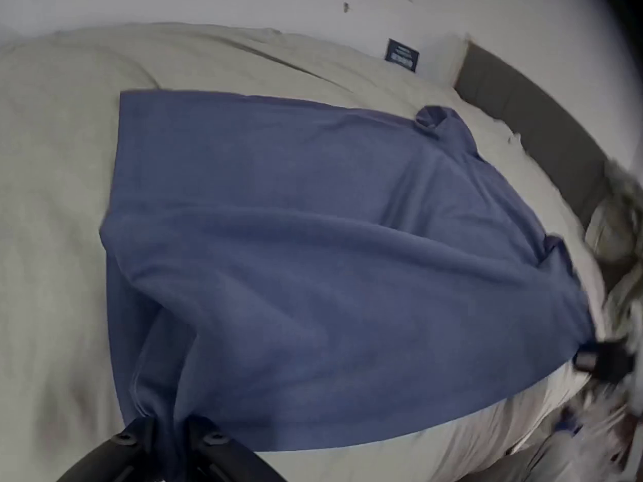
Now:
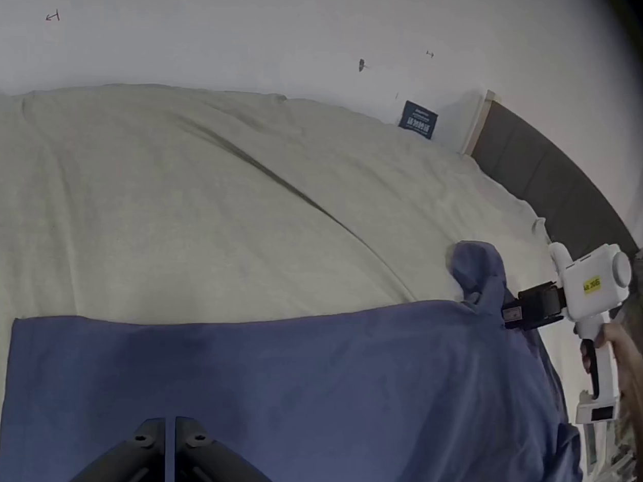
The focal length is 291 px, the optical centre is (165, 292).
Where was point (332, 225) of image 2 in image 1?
[321, 81]
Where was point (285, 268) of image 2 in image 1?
[292, 88]
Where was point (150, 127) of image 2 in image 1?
[178, 37]
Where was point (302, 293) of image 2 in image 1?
[306, 97]
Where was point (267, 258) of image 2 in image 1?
[280, 84]
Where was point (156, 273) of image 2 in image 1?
[210, 82]
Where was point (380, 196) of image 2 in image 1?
[358, 79]
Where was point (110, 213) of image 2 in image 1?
[168, 65]
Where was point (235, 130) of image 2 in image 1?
[244, 41]
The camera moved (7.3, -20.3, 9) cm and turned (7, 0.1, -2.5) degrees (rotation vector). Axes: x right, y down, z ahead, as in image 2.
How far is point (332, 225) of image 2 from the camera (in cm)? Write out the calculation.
Match in image 1: (321, 81)
Lens distortion: too large to triangulate
Depth ≈ 28.4 cm
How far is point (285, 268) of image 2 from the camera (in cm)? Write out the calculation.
Match in image 1: (292, 88)
Lens distortion: too large to triangulate
Depth ≈ 24.3 cm
